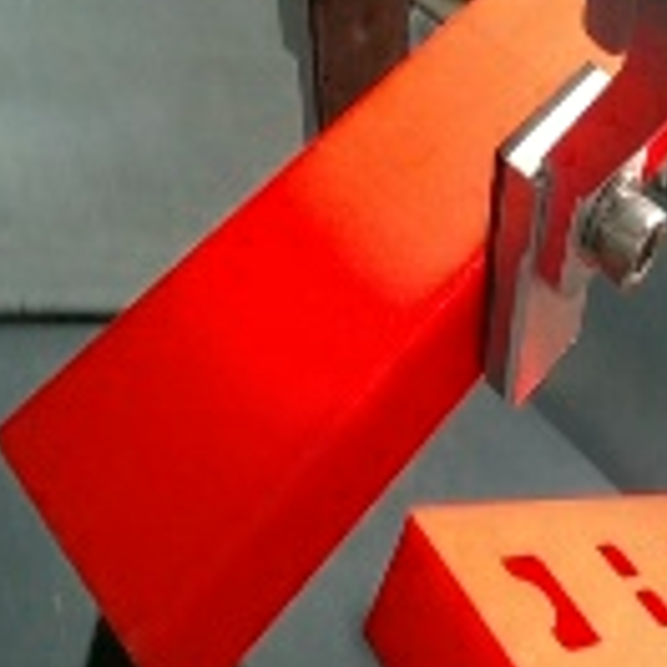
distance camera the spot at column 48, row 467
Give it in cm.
Approximately 11.3 cm

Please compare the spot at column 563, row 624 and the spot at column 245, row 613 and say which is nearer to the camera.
The spot at column 245, row 613

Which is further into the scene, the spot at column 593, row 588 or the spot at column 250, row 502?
The spot at column 593, row 588

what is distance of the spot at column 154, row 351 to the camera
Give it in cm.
Approximately 12.1 cm

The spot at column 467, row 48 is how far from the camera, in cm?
Approximately 14.8 cm

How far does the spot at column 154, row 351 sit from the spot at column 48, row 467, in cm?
Approximately 1.9 cm

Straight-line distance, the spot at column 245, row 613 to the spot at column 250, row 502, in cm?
Approximately 1.3 cm

